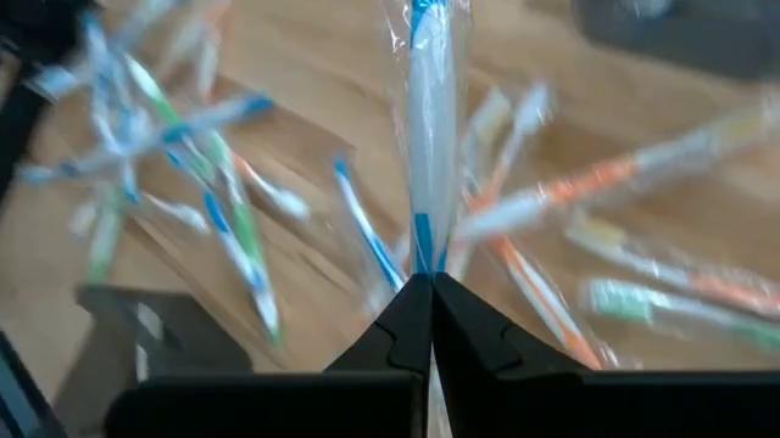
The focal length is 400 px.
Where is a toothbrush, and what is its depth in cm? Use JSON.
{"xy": [733, 286], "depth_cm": 20.1}
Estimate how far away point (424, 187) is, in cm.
9.7
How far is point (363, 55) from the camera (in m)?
0.315
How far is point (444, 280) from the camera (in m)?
0.098
